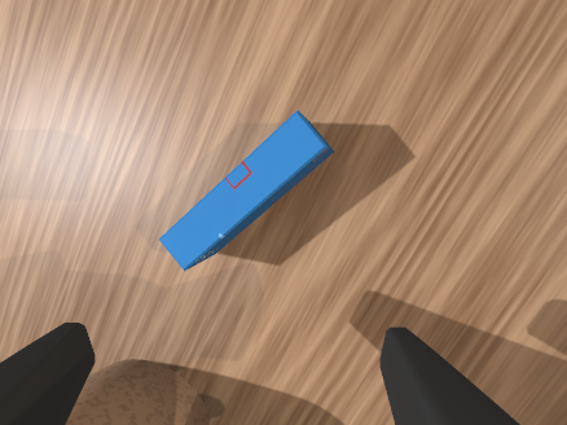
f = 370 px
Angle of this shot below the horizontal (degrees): 77°
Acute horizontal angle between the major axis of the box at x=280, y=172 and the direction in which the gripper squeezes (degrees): 41°
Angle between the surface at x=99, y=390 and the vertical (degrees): 6°
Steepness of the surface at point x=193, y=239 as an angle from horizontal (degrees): 0°
